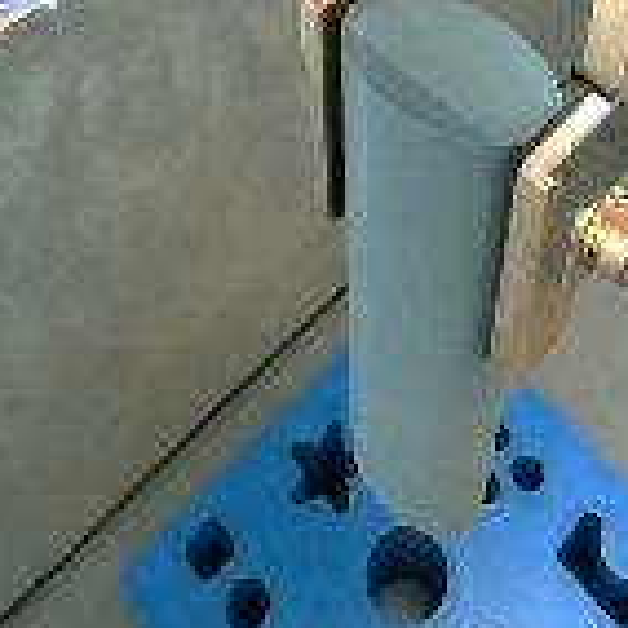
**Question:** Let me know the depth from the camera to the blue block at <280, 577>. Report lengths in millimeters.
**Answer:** The depth is 360 mm.

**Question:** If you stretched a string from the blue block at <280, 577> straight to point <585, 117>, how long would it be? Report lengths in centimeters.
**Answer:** ~28.3 cm

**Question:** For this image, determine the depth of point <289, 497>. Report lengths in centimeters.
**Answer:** Its depth is about 38.3 cm.

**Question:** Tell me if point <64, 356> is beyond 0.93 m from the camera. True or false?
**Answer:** False

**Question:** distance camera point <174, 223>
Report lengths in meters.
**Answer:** Maybe 0.394 m.

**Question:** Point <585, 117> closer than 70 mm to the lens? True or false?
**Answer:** False

